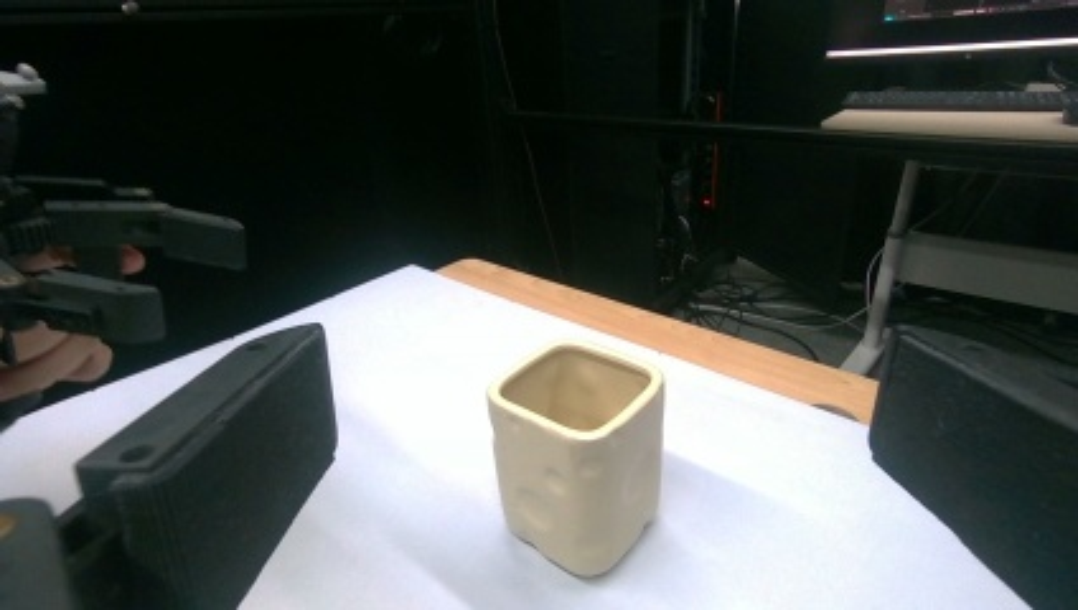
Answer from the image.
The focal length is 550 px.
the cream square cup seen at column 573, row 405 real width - 9.3 centimeters
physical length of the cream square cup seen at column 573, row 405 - 13.1 centimeters
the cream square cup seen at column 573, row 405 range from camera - 36.7 centimeters
